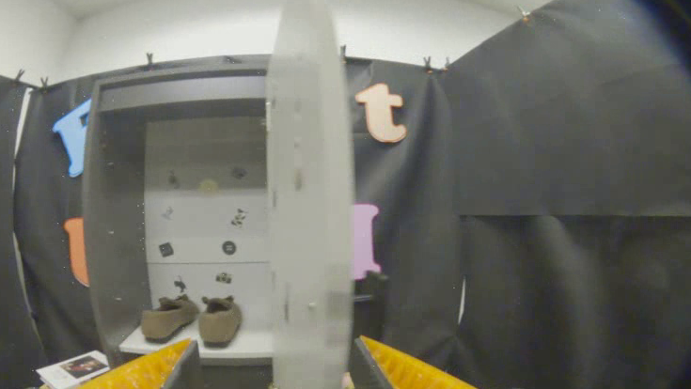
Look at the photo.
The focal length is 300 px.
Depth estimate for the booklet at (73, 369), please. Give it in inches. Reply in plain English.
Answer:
Seen from the camera, the booklet at (73, 369) lies at a depth of 17.8in.
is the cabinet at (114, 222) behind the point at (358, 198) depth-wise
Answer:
no
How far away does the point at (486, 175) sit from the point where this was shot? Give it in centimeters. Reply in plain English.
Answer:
The point at (486, 175) lies at roughly 106.5cm from the camera.
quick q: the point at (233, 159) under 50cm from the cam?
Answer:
no
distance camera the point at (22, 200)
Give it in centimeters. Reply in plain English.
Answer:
The camera sees the point at (22, 200) at a depth of 68.6cm.
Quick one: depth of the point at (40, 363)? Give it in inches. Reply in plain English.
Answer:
The estimated depth of the point at (40, 363) from the camera is 21.3in.
